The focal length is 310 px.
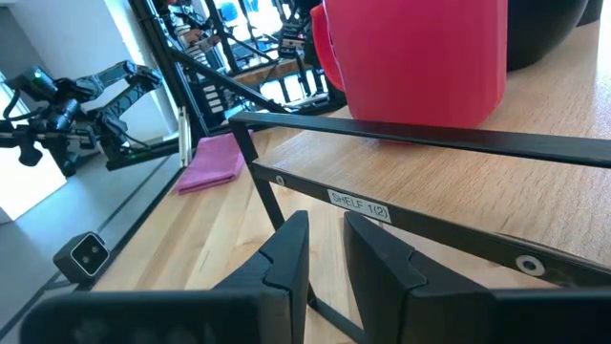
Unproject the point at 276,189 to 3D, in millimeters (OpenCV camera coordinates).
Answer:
(-46, 25, 474)

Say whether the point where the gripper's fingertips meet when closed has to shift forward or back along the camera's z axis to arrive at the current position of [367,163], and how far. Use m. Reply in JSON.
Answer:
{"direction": "forward", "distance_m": 0.051}

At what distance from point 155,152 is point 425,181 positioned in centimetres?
81.2

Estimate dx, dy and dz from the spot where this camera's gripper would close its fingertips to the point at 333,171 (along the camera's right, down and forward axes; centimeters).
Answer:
(0.4, -2.0, 5.4)

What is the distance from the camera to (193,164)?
641 millimetres

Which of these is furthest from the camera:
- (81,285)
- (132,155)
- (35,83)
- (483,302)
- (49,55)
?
(49,55)

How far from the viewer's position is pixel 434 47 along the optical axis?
0.421 feet

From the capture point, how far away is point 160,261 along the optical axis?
394 millimetres

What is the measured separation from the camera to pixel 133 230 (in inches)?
18.98

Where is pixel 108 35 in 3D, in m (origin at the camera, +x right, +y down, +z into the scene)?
(-2.116, -1.470, 3.282)

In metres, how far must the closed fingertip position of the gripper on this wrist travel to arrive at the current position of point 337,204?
0.041

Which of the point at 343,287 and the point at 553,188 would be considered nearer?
the point at 553,188

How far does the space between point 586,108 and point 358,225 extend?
139mm

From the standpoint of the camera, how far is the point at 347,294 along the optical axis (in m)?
0.272

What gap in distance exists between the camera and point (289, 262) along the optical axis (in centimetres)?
6.9

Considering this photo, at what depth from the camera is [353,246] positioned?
9.6 cm

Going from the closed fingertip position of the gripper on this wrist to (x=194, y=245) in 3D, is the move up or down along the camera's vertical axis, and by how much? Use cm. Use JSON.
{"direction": "down", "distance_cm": 7.5}

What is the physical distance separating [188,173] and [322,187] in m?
0.511

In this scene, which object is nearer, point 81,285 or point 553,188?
point 553,188

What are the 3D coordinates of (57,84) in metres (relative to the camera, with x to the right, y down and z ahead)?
(-0.575, -0.206, 0.710)

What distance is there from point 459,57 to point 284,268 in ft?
0.387

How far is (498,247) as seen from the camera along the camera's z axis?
0.096 m

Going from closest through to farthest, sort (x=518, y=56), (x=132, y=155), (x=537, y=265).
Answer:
(x=537, y=265)
(x=518, y=56)
(x=132, y=155)

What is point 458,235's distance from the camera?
0.105 meters

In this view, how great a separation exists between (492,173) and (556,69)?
13.2 cm
